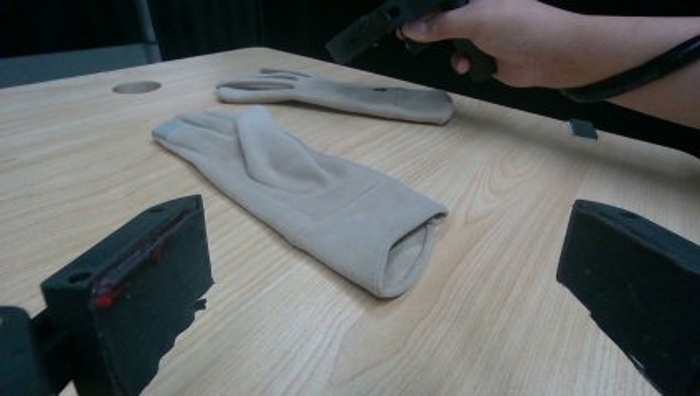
- sensor-to-spot at <136, 56> distance (centimeters): 99.7
- the spot at <547, 98> depth value (centimeters): 41.6
- the spot at <261, 345> depth (from camera) (centimeters): 14.4
- the spot at <304, 25> distance from the spot at <291, 322> (centimeters): 66.1
- the spot at <286, 352> z distance from camera (centimeters): 14.2
- camera-to-spot at <177, 65> distance (centimeters): 48.8
- more distant of the spot at <304, 25> / the spot at <291, 322>: spot at <304, 25>
- the spot at <286, 352> / the spot at <177, 65> distance (centimeters): 47.4
